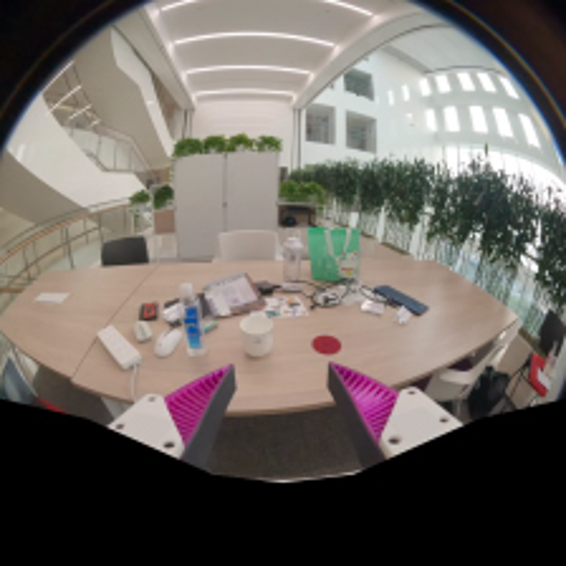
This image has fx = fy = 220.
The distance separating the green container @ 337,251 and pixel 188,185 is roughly 2.63m.
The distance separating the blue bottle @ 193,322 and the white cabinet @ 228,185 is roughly 2.85m.
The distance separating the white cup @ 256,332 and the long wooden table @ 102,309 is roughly 0.74m.
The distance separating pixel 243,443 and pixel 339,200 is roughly 4.67m.
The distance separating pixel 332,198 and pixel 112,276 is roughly 4.66m.
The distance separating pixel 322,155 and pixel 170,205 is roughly 5.60m.
